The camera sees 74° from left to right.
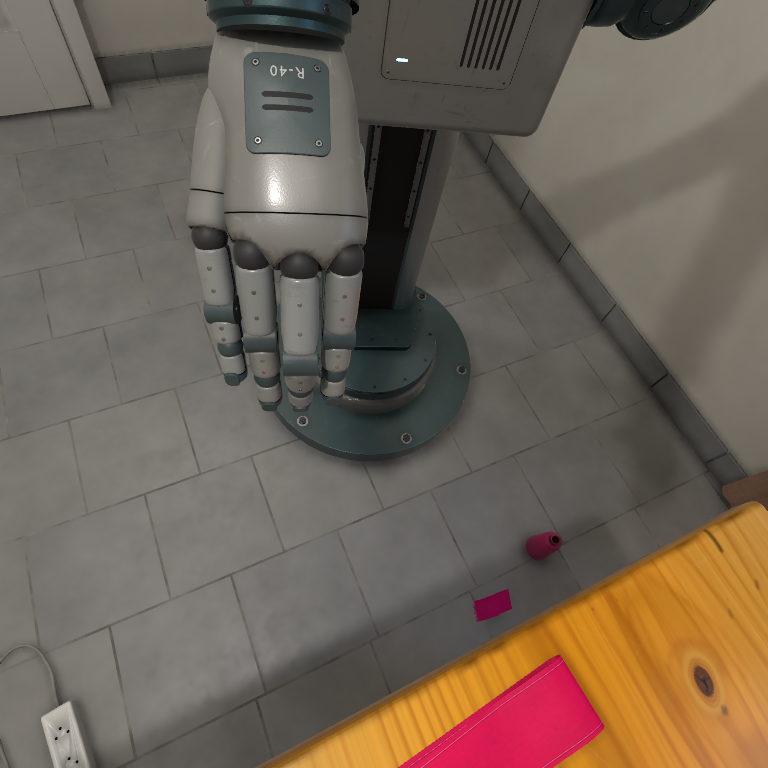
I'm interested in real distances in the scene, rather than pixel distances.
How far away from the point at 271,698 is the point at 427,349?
2.573 ft

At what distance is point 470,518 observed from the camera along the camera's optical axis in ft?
3.82

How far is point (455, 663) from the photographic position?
1.124 feet

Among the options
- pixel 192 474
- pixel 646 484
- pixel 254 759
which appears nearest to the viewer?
pixel 254 759

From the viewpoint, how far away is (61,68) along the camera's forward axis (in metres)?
1.51

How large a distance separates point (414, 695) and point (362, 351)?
2.929 feet

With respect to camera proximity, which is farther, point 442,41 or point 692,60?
point 692,60

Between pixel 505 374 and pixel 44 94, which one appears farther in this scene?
pixel 44 94

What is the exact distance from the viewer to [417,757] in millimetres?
311

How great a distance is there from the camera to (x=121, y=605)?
0.99 m

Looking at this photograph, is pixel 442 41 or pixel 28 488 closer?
pixel 442 41

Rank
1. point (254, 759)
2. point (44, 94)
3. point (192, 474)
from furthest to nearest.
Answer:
point (44, 94)
point (192, 474)
point (254, 759)

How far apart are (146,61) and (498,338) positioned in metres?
1.49

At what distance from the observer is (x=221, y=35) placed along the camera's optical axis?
209mm

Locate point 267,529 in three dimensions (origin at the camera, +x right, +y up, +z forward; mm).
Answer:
(-252, -315, 1095)

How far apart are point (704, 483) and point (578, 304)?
589mm

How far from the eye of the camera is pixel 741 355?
3.737ft

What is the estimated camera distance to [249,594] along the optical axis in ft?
3.38

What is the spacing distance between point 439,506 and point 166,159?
52.44 inches

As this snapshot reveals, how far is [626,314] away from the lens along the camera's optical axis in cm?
140.5

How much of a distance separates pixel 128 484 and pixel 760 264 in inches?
55.60

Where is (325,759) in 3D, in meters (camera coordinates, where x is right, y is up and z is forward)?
(-0.035, -0.227, 0.305)

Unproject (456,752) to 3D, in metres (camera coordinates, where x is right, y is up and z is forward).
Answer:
(0.045, -0.229, 0.314)
